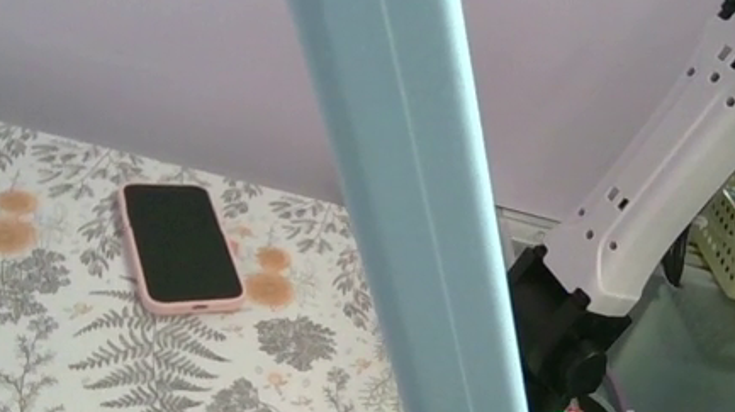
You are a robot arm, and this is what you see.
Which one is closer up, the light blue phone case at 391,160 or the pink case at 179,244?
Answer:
the light blue phone case
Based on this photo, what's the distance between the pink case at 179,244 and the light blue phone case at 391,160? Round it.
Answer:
approx. 57 cm
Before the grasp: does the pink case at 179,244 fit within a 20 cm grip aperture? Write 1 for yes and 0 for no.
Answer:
1
